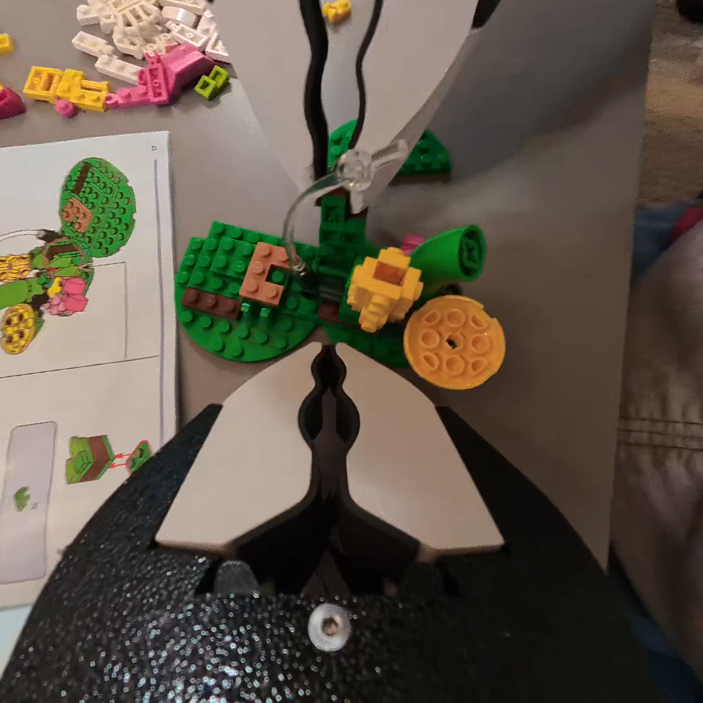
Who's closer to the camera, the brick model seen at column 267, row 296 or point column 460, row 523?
point column 460, row 523
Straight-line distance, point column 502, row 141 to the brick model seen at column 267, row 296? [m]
0.14 m
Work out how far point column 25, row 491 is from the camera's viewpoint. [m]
0.12 m
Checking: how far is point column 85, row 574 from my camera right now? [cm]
5 cm
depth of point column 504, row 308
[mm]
162 mm
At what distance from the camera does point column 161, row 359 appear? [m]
0.14 m
